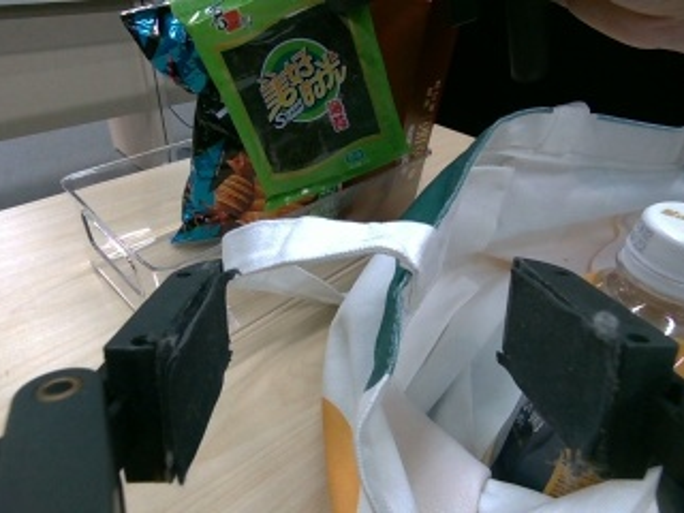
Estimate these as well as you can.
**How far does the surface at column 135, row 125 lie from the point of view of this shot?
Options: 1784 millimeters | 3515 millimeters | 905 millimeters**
1784 millimeters

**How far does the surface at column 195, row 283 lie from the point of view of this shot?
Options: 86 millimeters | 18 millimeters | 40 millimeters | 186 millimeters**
86 millimeters

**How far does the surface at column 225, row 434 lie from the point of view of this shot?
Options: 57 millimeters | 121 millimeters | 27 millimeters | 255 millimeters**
255 millimeters

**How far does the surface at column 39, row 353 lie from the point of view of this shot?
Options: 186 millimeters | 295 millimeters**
295 millimeters

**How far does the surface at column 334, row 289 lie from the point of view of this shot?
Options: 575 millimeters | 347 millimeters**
347 millimeters

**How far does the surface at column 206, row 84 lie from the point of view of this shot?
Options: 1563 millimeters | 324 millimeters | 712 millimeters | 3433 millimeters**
324 millimeters

